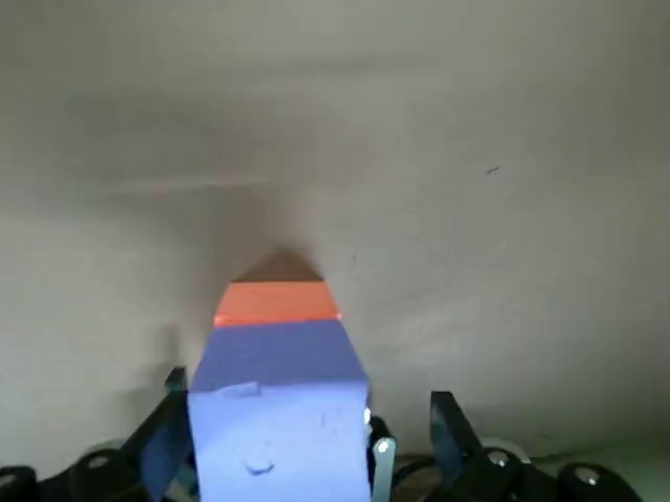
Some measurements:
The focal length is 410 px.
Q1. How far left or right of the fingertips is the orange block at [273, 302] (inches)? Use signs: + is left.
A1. 0.9

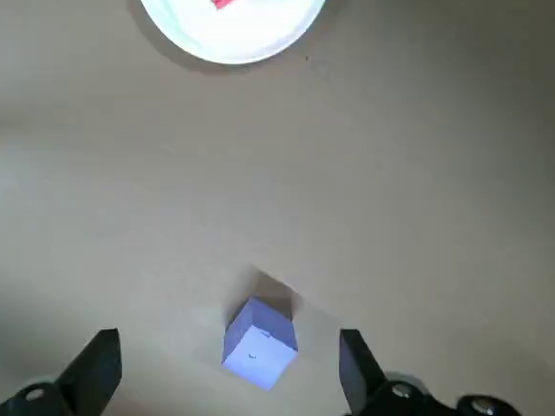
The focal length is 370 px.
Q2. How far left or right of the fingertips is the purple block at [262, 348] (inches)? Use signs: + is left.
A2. -0.7

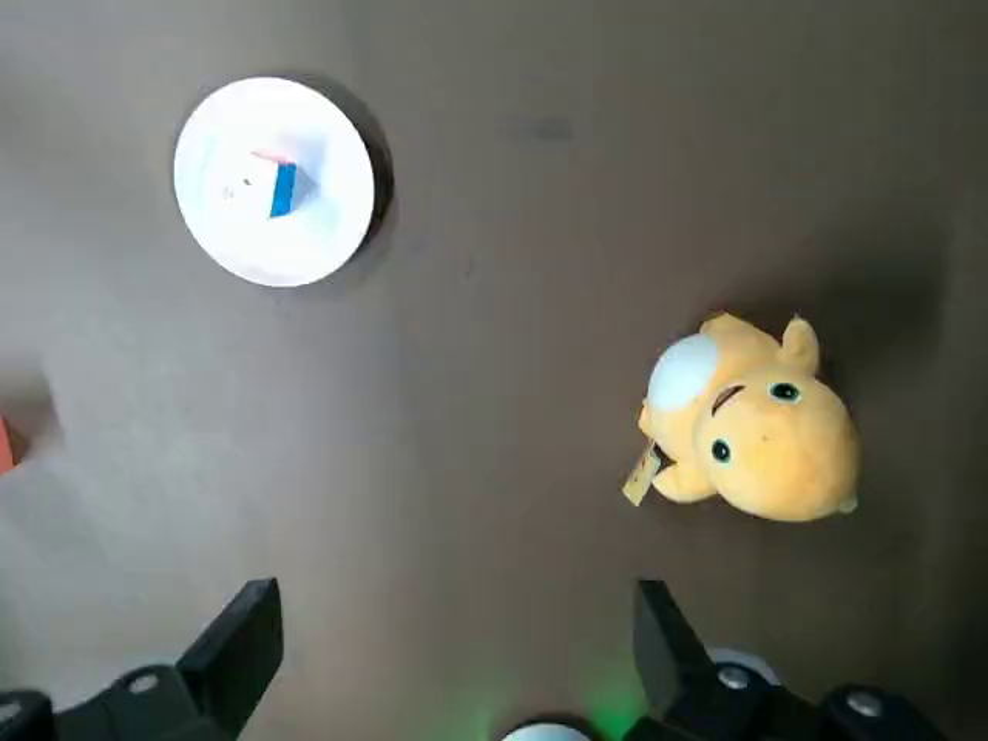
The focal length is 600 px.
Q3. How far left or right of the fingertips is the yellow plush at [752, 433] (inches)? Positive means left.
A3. -7.3

